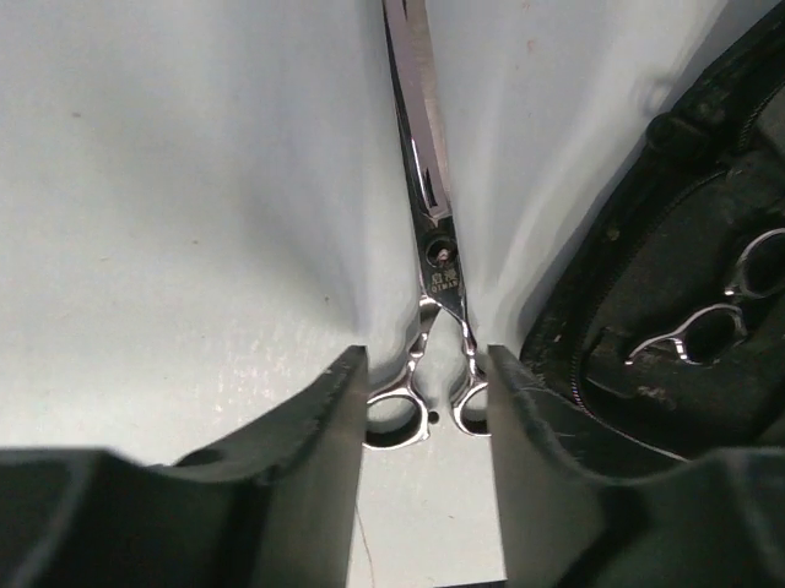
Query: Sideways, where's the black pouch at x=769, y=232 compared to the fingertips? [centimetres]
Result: right by 11.0 cm
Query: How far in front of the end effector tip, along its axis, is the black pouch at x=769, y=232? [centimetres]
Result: 4.2 cm
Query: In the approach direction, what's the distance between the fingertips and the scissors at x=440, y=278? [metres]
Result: 0.021 m
